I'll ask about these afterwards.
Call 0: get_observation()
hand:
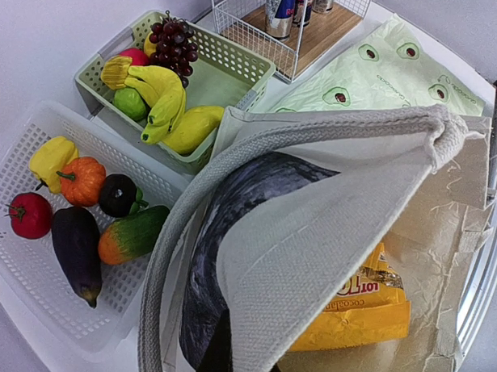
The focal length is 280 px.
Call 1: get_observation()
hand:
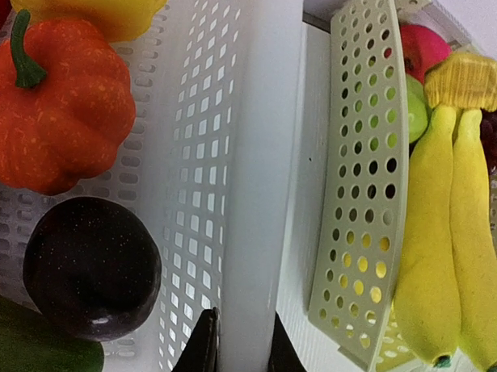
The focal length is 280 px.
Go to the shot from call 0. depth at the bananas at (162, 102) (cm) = 29.8
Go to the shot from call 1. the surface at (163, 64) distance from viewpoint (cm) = 15.8
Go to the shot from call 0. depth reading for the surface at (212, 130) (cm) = 39.7
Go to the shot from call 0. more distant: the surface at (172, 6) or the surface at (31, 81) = surface at (172, 6)
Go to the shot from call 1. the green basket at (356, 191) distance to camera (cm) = 17.1
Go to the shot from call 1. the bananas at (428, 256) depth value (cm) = 12.4
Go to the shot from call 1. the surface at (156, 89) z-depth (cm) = 15.8
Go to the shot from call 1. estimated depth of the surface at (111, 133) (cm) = 10.5
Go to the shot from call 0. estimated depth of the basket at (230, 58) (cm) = 44.1
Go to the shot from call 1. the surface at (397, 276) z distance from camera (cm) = 12.6
